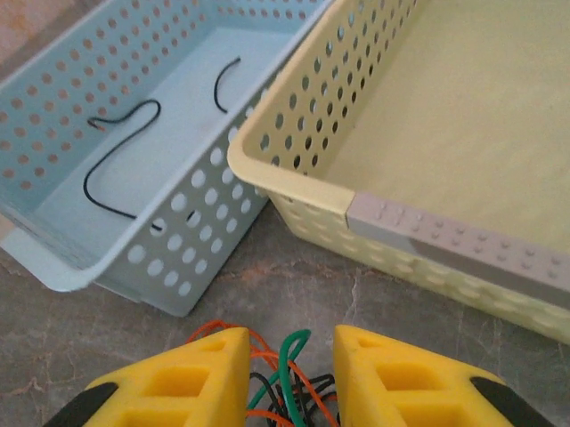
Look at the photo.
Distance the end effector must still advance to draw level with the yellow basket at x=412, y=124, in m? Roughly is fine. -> 0.17 m
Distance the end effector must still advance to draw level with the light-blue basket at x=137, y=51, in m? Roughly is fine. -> 0.29 m
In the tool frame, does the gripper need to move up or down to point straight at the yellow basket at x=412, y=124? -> Up
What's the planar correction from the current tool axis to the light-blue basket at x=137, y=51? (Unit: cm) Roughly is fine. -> Left by 14 cm; up by 7 cm
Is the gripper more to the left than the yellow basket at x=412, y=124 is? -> Yes
